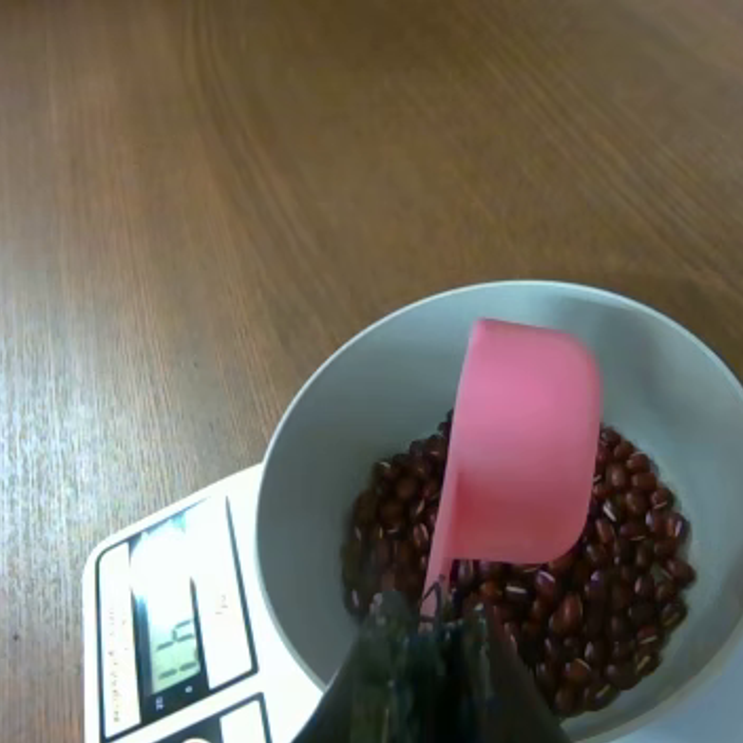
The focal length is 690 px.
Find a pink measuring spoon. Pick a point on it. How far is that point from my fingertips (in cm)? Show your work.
Where the fingertips would meet: pixel (444, 630), depth ≈ 9.5 cm
Pink measuring spoon: pixel (528, 391), depth ≈ 11.9 cm
Ahead = object depth − fingertip depth = 11.9 − 9.5 = 2.4 cm
Right of the fingertips ≈ 1.5 cm
Down from the fingertips ≈ -3.3 cm
Straight-line distance = √(ahead² + right² + down²) = √(2.4² + 1.5² + (-3.3)²) = 4.3 cm
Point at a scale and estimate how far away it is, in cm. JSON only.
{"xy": [201, 689], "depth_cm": 20.9}
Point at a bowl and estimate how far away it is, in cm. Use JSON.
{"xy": [374, 399], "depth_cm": 19.8}
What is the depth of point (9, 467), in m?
0.303
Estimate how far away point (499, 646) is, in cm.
7.6
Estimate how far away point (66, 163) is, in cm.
44.7
